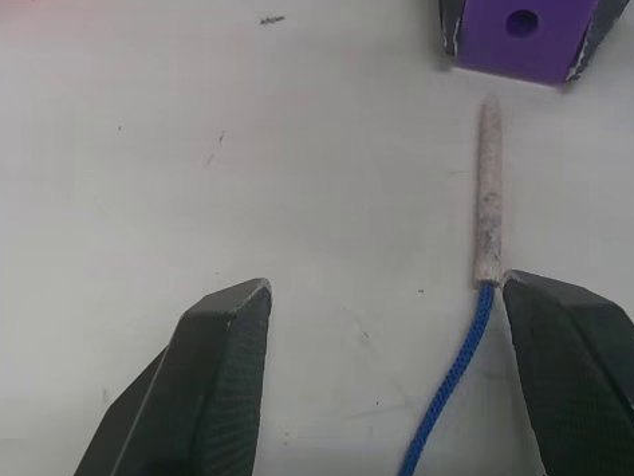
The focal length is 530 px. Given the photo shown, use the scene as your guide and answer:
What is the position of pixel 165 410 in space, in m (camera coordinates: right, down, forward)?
(-0.018, 0.020, 0.063)

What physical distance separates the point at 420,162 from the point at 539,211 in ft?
0.10

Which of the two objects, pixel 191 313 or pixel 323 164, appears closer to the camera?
pixel 191 313

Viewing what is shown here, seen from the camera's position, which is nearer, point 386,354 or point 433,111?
point 386,354

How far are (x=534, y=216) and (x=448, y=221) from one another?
2.0 cm

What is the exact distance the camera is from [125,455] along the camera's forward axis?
59 mm

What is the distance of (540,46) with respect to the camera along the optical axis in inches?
5.16

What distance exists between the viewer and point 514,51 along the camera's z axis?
0.442ft

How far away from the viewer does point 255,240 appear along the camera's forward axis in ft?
0.40

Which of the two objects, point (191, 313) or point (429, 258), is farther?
point (429, 258)

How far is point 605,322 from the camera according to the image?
0.227 feet

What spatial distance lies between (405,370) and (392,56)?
94 mm

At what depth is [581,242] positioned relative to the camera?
11.4 centimetres

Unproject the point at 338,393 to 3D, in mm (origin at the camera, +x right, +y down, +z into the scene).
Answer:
(4, 30, 102)

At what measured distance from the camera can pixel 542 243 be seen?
0.12 metres

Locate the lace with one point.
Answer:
[448,386]

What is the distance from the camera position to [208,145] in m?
0.14

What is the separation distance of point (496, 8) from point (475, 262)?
0.208ft
